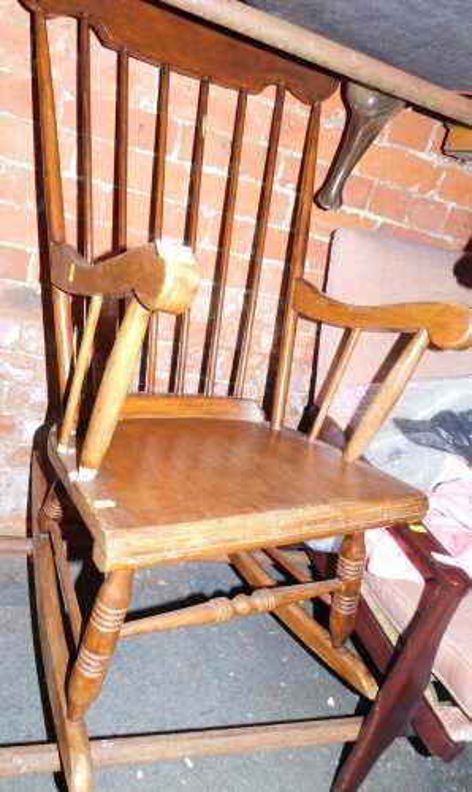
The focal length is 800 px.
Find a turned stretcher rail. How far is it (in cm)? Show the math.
Position in the image: (228, 609)
Opposite edges: (121, 631), (342, 585)
Span in the image = sqrt((342 - 121)^2 + (631 - 585)^2) = 226 px
Actual span: about 37.7 cm
Depth = focal length * actual span / span in the image = 800 * 37.7 / 226 = 133.5 cm
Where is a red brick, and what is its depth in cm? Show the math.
Position in the image: (399, 168)
Opposite edges: (361, 159), (437, 179)
Span in the image = sqrt((437 - 361)^2 + (179 - 159)^2) = 79 px
Actual span: about 19.2 cm
Depth = focal length * actual span / span in the image = 800 * 19.2 / 79 = 194.4 cm
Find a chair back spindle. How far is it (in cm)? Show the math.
Position in the image: (53, 198)
Opposite edges: (37, 11), (62, 395)
Span in the image = sqrt((62 - 37)^2 + (395 - 11)^2) = 385 px
Actual span: about 64.4 cm
Depth = focal length * actual span / span in the image = 800 * 64.4 / 385 = 133.8 cm
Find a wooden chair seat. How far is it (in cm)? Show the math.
Position in the image: (225, 491)
Opposite edges: (73, 491), (422, 495)
Span in the image = sqrt((422 - 73)^2 + (495 - 491)^2) = 349 px
Actual span: about 53.3 cm
Depth = focal length * actual span / span in the image = 800 * 53.3 / 349 = 122.2 cm
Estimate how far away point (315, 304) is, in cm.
149.4
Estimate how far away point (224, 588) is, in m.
1.933
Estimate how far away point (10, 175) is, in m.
1.638
